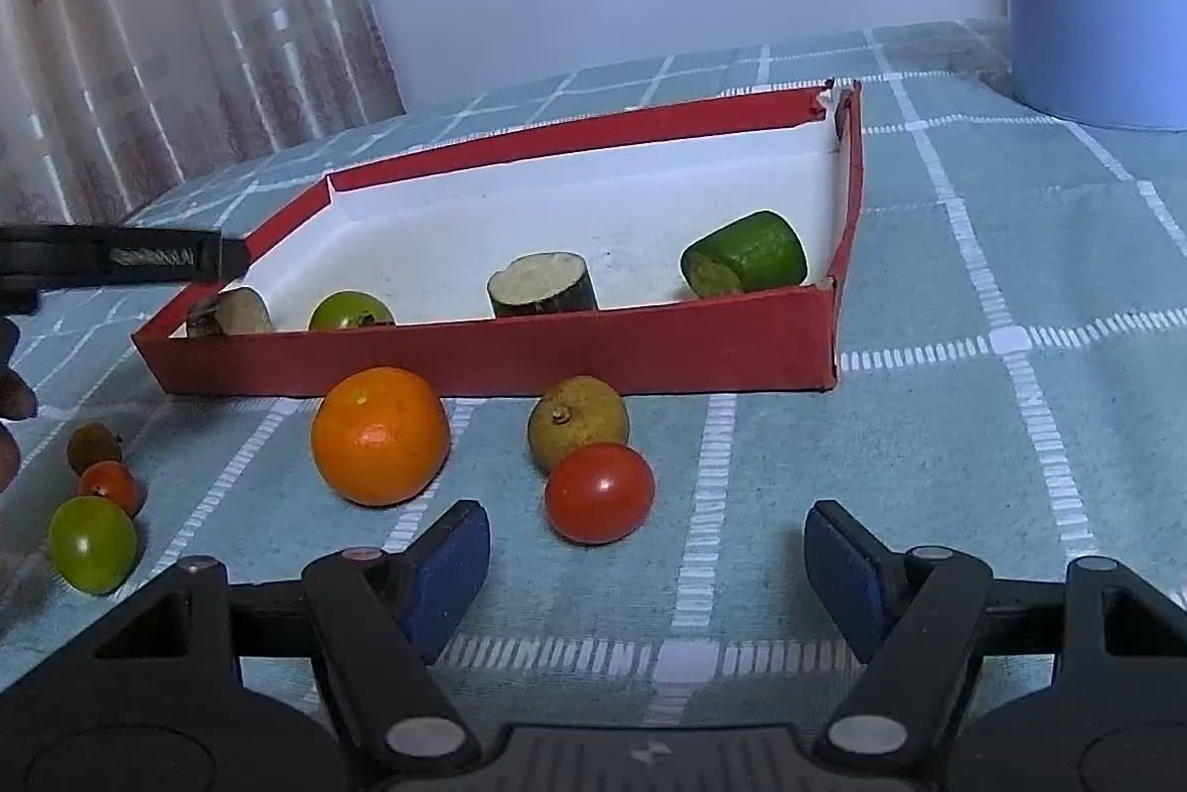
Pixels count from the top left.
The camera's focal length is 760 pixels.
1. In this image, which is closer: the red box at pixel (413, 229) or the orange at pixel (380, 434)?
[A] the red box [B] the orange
B
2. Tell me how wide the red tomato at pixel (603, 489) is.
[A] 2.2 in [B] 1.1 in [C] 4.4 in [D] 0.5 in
B
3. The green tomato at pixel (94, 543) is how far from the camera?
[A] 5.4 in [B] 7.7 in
B
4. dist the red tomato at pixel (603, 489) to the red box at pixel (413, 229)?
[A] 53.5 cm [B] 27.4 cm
B
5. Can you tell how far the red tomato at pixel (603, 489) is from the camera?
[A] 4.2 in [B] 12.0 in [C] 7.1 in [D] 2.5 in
C
